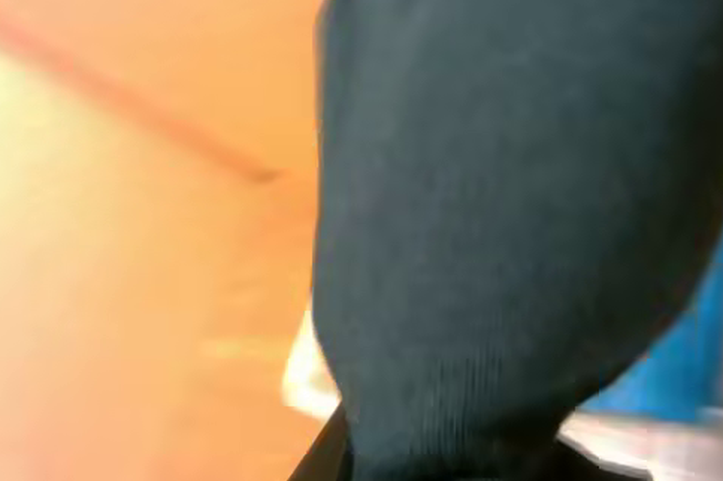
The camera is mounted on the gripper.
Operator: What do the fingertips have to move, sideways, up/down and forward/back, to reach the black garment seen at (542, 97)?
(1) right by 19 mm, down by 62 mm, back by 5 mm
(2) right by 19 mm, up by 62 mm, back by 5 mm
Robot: 2
